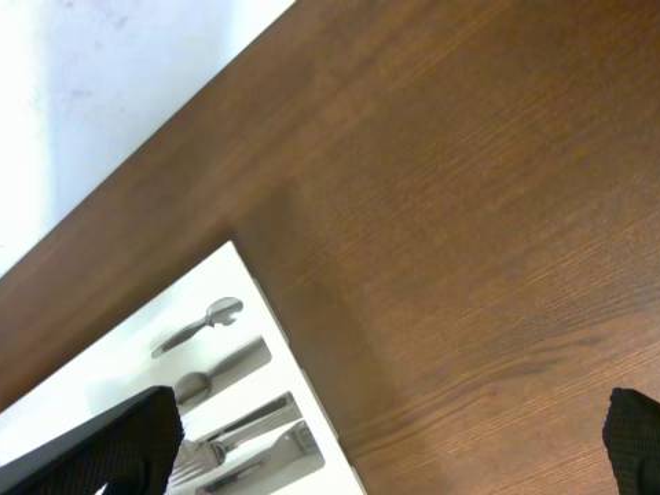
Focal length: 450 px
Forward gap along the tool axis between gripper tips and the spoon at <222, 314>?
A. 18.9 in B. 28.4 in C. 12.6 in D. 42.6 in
C.
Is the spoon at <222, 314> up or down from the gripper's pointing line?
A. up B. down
B.
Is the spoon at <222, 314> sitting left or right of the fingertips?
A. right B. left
B.
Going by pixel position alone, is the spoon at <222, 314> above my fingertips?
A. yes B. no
A.
